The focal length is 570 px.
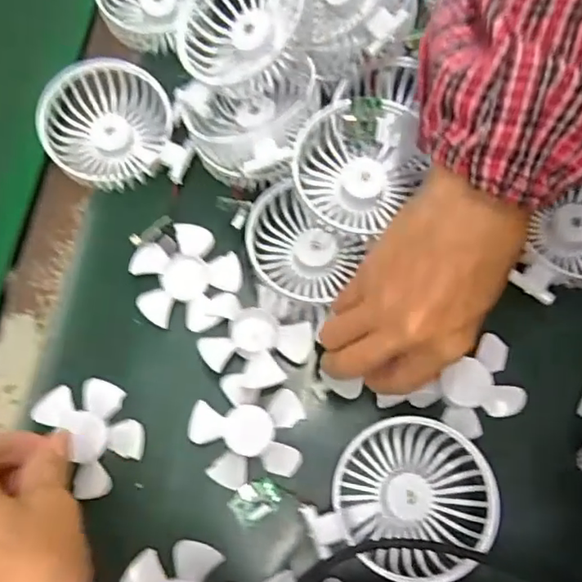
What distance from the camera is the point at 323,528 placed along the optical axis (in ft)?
1.041

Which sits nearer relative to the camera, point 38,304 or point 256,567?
point 256,567

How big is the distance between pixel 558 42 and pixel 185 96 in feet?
0.727

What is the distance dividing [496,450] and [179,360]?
216mm

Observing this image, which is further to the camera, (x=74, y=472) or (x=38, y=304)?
(x=38, y=304)

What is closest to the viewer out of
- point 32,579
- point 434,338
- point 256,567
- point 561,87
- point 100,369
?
point 32,579

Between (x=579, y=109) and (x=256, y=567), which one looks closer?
(x=579, y=109)

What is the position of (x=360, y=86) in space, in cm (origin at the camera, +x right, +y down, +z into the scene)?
(4.8, -14.5, 41.7)

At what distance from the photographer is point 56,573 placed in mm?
200

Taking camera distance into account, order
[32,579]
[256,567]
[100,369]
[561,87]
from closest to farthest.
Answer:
1. [32,579]
2. [561,87]
3. [256,567]
4. [100,369]

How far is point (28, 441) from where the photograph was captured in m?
0.273

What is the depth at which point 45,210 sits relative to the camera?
40.7 centimetres

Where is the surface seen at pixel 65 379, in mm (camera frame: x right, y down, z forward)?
(-149, 59, 363)

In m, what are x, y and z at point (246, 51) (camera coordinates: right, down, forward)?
(-0.030, -0.154, 0.377)

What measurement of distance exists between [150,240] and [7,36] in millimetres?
451

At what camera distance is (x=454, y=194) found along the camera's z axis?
27.3cm

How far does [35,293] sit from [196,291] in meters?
0.115

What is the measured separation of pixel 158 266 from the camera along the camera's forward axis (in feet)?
1.250

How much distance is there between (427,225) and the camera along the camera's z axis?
279mm

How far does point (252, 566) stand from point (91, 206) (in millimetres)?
264

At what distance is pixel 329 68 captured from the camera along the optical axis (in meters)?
0.397

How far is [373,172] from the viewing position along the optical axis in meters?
0.366

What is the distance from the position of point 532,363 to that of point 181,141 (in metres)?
0.282
